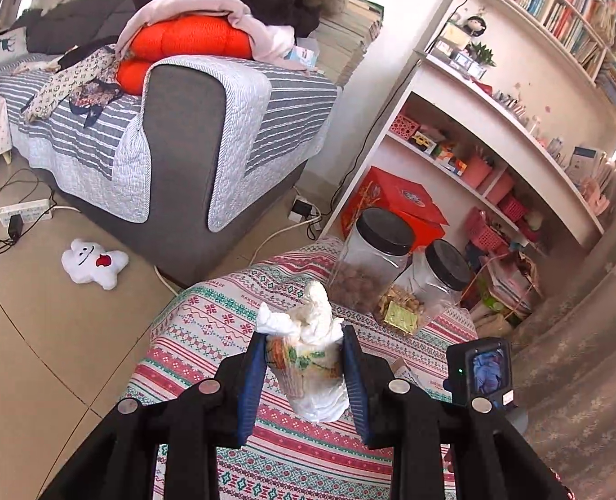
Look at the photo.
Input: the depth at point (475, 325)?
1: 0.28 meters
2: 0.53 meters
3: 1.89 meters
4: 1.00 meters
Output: 4
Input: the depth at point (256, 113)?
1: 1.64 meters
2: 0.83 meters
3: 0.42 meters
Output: 3
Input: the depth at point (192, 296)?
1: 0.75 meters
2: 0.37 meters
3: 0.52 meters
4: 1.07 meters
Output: 2
